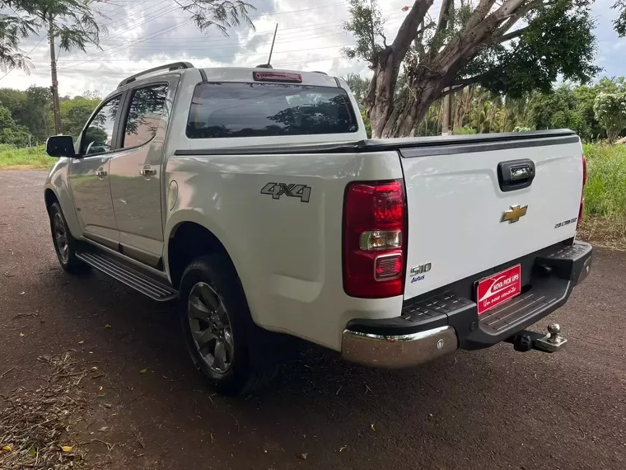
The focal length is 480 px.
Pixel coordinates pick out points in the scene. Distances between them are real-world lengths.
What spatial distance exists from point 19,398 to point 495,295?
291 cm

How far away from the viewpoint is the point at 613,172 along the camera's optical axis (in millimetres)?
7215

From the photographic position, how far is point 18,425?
271 cm

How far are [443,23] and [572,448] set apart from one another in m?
18.5

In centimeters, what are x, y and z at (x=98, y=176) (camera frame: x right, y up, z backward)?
(-189, 51, -425)

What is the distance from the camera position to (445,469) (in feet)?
7.63

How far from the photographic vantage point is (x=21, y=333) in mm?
3973

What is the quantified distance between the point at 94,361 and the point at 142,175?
138 cm

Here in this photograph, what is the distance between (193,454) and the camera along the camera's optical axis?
2475mm

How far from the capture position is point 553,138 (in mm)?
2791

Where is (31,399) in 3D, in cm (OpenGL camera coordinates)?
(-173, -101, -296)

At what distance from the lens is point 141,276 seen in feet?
13.1

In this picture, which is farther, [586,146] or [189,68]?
[586,146]

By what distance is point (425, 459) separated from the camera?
94.5 inches

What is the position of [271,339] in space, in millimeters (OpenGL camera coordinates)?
(-233, -584, -2701)

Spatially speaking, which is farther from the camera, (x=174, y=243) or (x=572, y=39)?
(x=572, y=39)

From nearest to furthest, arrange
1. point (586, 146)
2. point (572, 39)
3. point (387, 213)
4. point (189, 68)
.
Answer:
point (387, 213), point (189, 68), point (586, 146), point (572, 39)

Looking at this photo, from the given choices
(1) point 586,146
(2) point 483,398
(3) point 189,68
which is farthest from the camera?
(1) point 586,146

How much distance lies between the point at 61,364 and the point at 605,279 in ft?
16.8

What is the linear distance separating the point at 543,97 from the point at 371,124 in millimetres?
15318

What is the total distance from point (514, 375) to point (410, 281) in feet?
5.12

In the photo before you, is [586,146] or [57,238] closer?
[57,238]

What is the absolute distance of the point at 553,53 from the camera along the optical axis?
15.6m
